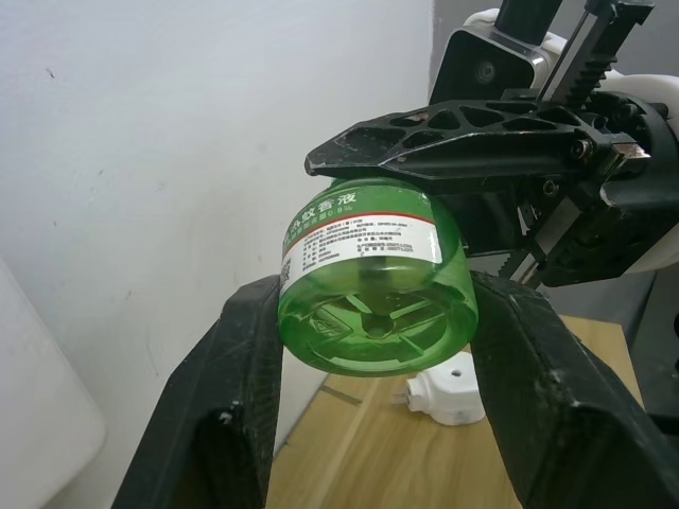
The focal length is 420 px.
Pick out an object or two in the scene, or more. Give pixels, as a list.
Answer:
- mosquito repellent heater (446, 391)

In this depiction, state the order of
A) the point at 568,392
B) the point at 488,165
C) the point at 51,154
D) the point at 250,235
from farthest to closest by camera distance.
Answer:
the point at 250,235 → the point at 51,154 → the point at 488,165 → the point at 568,392

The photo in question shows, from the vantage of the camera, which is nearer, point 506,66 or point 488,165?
point 488,165

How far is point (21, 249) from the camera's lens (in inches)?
6.80

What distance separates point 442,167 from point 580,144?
0.034 meters

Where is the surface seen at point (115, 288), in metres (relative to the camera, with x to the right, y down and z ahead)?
(-0.117, 0.019, 0.215)

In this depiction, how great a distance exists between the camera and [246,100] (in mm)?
294

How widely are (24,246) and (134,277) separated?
0.058m

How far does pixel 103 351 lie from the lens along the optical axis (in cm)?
21.0

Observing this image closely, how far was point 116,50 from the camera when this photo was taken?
0.203 metres

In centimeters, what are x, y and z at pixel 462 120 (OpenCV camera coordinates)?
(2.7, -3.0, 9.3)

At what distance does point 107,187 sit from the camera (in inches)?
8.12

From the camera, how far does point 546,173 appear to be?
0.097m

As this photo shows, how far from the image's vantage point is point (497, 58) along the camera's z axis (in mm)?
132

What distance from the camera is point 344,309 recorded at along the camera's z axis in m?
0.086

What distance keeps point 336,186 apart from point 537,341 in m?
0.049

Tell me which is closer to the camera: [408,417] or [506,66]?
[506,66]

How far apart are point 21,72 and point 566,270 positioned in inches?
8.40
